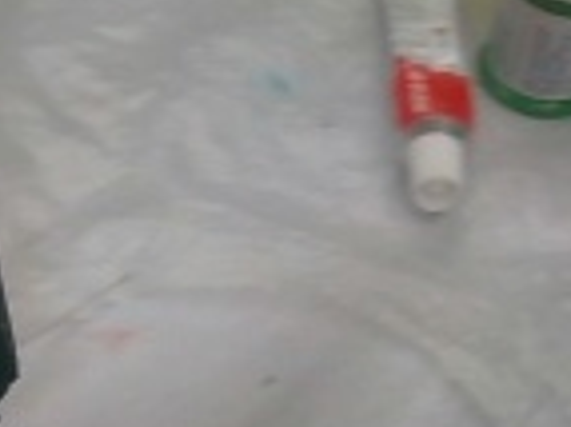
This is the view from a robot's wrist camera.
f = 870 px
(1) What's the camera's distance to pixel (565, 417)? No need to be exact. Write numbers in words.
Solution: Nineteen centimetres
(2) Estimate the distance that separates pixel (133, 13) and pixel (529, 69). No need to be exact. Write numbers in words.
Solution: Twelve centimetres
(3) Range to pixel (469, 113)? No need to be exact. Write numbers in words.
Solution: Twenty-three centimetres
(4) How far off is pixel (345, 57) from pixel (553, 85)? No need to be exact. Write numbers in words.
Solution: Six centimetres
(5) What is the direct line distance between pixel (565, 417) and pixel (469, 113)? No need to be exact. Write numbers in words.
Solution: Nine centimetres
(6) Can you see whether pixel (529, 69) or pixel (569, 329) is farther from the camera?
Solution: Pixel (529, 69)
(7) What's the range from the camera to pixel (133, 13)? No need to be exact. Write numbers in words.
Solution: Twenty-eight centimetres
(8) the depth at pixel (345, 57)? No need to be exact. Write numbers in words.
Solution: Twenty-seven centimetres
